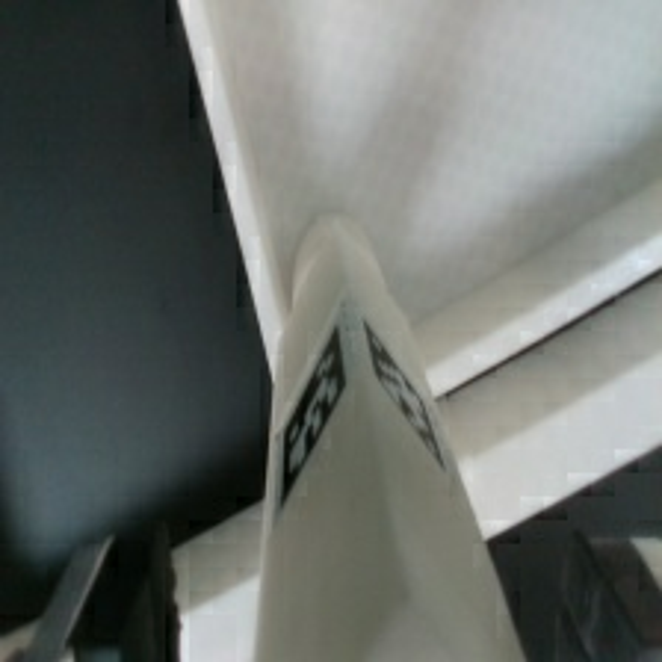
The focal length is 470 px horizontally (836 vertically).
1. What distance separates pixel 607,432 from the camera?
Roughly 17.1 centimeters
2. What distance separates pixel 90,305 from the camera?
Roughly 17.9 centimeters
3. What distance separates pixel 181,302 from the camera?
Roughly 18.2 centimeters
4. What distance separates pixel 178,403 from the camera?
Roughly 18.9 centimeters
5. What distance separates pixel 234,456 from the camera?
Roughly 19.5 centimeters
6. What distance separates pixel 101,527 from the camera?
Roughly 19.8 centimeters
